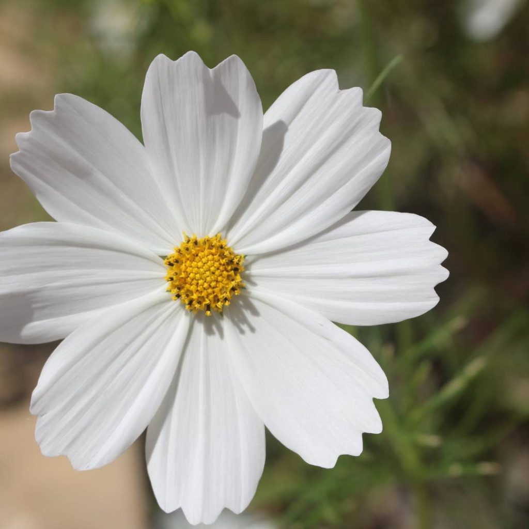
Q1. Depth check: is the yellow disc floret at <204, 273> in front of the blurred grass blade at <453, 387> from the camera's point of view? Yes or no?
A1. Yes.

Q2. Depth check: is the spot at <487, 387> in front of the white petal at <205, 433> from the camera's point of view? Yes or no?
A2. No.

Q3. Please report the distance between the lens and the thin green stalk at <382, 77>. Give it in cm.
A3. That's 14.9 cm.

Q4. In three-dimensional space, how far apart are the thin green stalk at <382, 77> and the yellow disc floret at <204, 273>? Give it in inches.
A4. I get 1.8 in.

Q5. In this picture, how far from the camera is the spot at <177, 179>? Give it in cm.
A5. It's roughly 15.8 cm from the lens.

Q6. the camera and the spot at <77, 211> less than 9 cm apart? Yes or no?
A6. No.

